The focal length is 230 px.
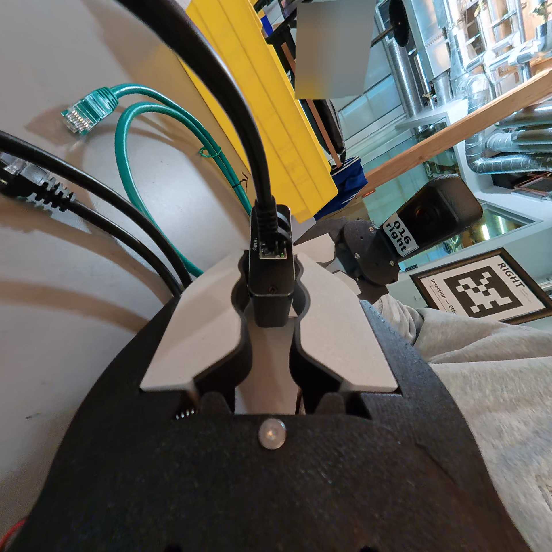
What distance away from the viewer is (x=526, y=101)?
2.075 m

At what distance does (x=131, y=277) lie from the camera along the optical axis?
0.412ft

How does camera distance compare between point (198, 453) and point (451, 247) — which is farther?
point (451, 247)

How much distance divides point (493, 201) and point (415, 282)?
3624mm

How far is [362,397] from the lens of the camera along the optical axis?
61 millimetres

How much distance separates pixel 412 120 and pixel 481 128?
2868 millimetres

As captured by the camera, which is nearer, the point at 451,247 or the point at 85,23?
the point at 85,23

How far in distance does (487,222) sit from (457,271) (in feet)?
12.452

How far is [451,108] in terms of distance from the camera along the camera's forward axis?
3.255 m

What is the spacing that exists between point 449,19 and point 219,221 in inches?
196.61

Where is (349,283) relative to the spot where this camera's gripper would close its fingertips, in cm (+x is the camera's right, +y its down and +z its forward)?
(6.9, 1.6, 6.9)

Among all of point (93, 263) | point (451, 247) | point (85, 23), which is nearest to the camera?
point (93, 263)

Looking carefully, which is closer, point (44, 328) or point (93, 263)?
point (44, 328)

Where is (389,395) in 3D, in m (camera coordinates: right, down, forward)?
(0.030, 0.032, 0.062)

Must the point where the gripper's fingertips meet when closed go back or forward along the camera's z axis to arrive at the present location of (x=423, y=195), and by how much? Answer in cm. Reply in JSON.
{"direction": "forward", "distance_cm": 3.7}

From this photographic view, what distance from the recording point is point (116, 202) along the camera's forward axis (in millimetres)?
108

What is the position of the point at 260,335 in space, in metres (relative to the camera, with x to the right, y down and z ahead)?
(-0.014, 0.054, 0.208)

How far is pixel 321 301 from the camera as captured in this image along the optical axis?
0.092m

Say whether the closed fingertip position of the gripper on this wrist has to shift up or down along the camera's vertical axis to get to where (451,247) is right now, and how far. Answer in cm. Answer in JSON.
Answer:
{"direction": "up", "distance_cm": 53.1}

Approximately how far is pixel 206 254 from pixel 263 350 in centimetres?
9.6

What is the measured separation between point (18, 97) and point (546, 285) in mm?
3634

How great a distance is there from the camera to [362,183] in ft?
6.545

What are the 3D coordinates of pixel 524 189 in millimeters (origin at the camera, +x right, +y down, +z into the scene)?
(3156, -1092, 2938)

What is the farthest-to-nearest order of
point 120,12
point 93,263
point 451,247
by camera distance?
point 451,247 → point 120,12 → point 93,263

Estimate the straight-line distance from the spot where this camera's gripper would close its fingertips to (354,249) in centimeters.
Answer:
11.2

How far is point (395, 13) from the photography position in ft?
7.452

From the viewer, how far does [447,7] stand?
3009 millimetres
